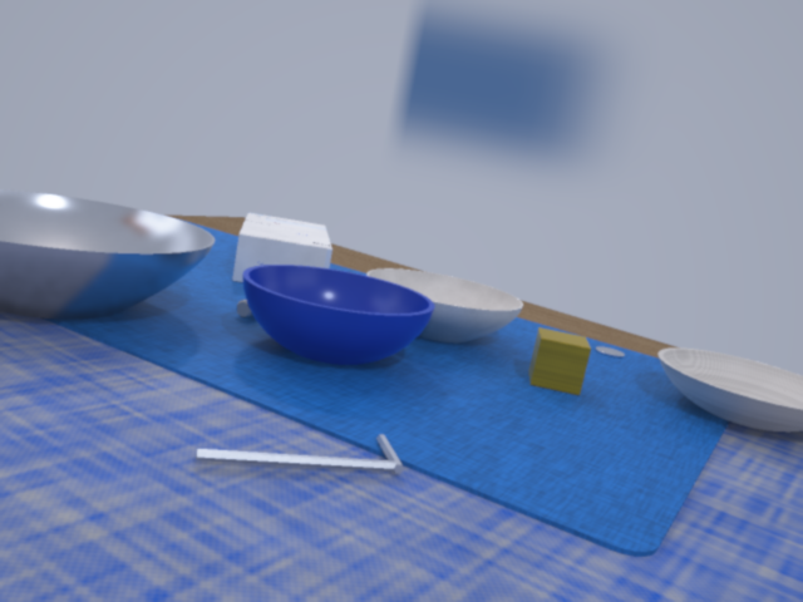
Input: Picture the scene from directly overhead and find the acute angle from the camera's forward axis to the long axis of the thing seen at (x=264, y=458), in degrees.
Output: 72
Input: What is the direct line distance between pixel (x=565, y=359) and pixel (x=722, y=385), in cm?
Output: 13.1
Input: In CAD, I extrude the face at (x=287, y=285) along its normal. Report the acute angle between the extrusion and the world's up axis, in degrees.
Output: 68
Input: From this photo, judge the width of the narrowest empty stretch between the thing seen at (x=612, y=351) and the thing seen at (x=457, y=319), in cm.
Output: 7.2
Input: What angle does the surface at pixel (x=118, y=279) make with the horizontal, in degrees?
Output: 51
